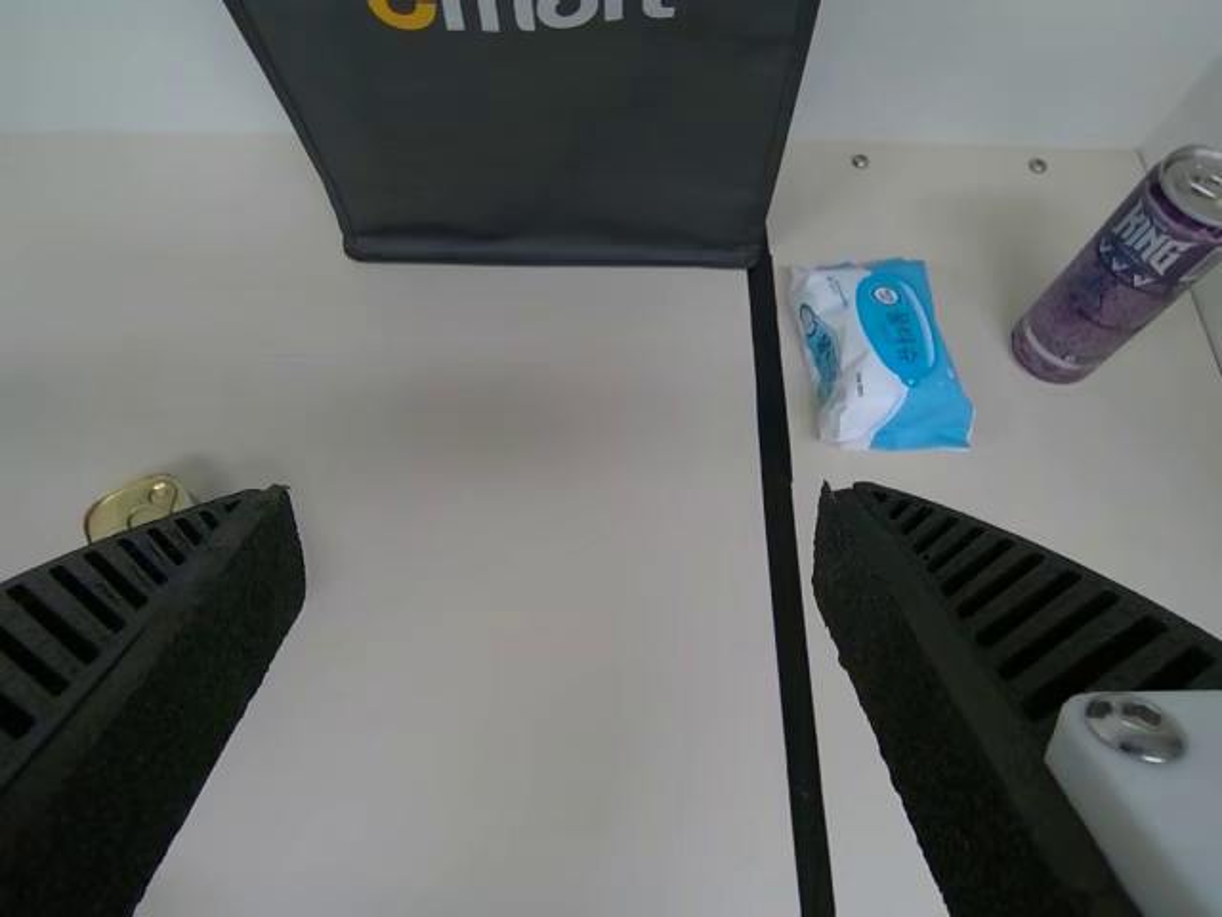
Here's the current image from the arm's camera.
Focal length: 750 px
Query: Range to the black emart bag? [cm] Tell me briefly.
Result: From where the picture was taken, the black emart bag is about 44.5 cm away.
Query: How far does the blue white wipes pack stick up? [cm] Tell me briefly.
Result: The blue white wipes pack rises 5.6 cm from the table.
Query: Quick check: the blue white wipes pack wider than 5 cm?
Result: yep
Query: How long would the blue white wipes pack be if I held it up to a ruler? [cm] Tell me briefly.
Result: The longest visible dimension of the blue white wipes pack is 11.9 cm.
